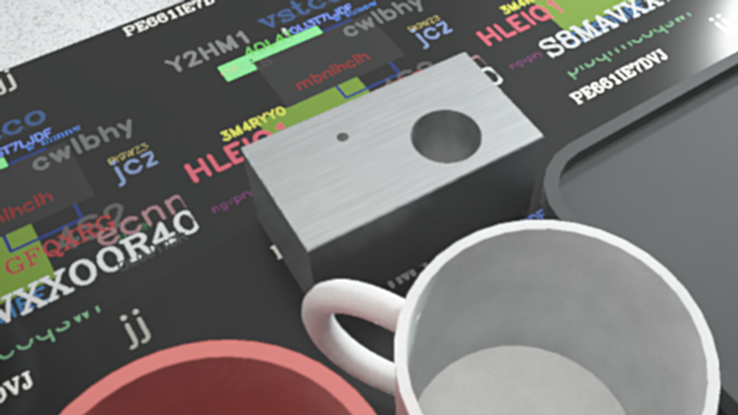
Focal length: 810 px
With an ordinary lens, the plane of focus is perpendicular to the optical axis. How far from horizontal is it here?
37 deg

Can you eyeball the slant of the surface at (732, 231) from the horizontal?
0 deg

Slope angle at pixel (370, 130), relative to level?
0 deg

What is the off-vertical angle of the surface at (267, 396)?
2 deg

